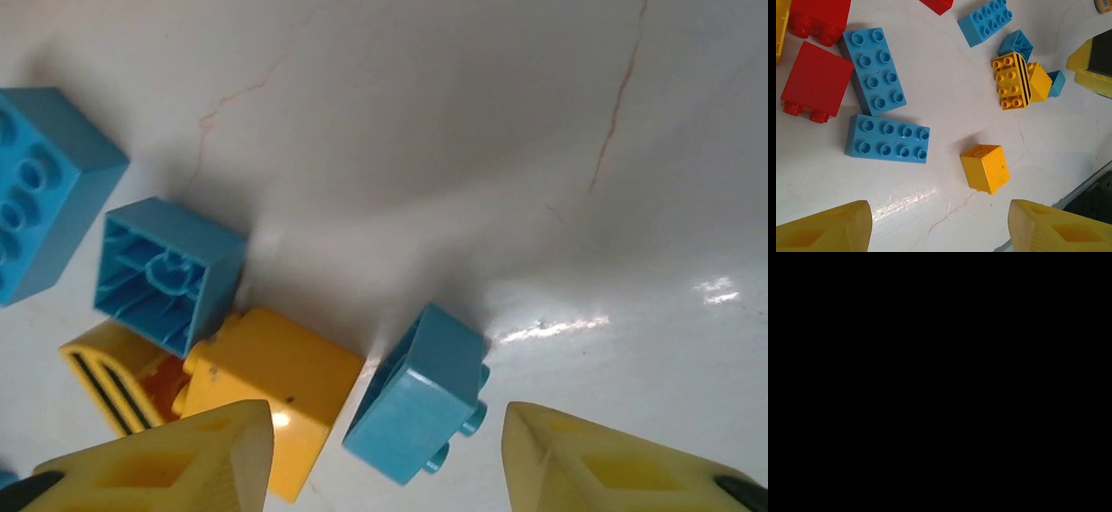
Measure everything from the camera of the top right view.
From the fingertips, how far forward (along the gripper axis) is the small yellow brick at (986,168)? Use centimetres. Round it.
Something like 11 cm.
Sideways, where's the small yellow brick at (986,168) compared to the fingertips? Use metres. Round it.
Something like 0.05 m right.
